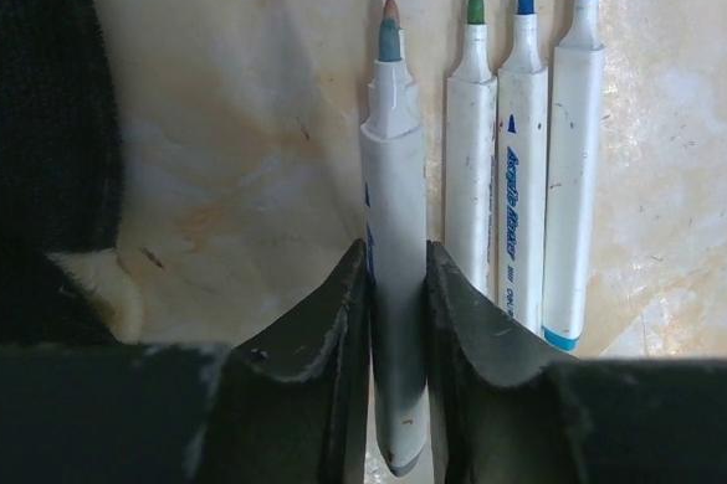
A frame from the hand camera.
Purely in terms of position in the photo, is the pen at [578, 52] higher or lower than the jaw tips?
higher
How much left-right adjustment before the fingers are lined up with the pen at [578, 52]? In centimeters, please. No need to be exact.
right 4 cm
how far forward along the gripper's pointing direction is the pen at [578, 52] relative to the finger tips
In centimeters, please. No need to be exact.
3 cm
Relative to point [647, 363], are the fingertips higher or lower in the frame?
higher
